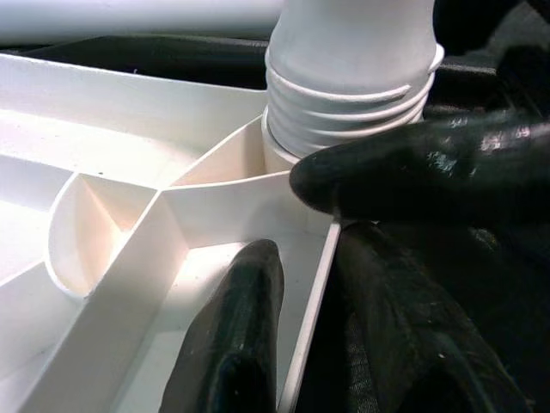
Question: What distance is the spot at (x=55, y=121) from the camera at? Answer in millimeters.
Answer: 208 mm.

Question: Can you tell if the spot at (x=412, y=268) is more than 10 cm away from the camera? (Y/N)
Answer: N.

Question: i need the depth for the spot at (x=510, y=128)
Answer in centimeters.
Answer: 6.9 cm.

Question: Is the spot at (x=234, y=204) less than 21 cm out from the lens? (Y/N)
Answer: Y.

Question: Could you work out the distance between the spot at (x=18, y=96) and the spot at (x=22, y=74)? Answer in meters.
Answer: 0.022 m.

